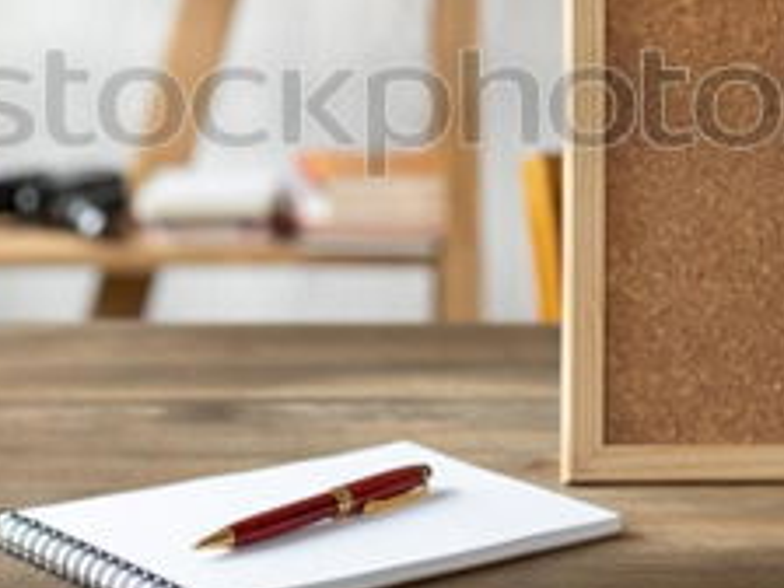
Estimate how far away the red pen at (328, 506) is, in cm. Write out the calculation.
Opposite edges: (201, 549), (431, 471)
True span across the view ~ 12.4 cm
Span in pixels = sqrt((431 - 201)**2 + (549 - 471)**2) = 243 px
Focal length ~ 2480 px
Depth = focal length * true span / span in pixels = 2480 * 12.4 / 243 = 126.6 cm
